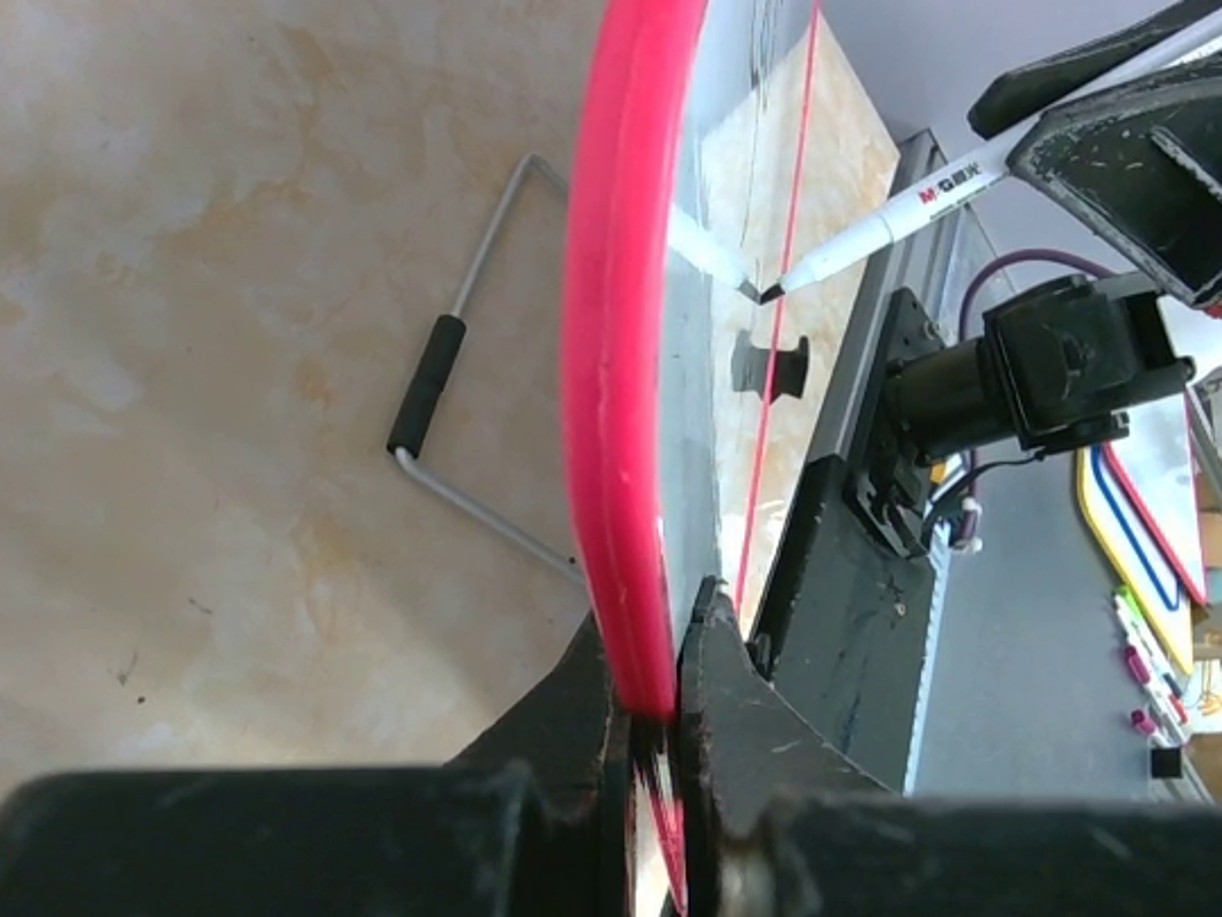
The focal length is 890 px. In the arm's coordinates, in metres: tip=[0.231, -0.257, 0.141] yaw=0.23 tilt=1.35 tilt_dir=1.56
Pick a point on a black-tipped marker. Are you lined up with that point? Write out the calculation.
Black-tipped marker: pixel (913, 191)
Going straight down, the gripper lands at: (308, 699)
Offset right in the image ~ 0.061 m
Offset up in the image ~ 0.112 m
Image right, in the arm's axes = (cos(yaw), sin(yaw)) = (cos(0.23), sin(0.23)) = (0.974, 0.228)
Image up, in the arm's axes = (-sin(yaw), cos(yaw)) = (-0.228, 0.974)
Move = offset right * image right + offset up * image up = 0.061 * (0.974, 0.228) + 0.112 * (-0.228, 0.974) = (0.034, 0.123) m
New position = tip + move = (0.231, -0.257) + (0.034, 0.123) = (0.265, -0.134) m
Distance to move = sqrt(0.034**2 + 0.123**2) = 0.128 m
Lined up (within 0.02 m)? 0.128 >= 0.02, so no
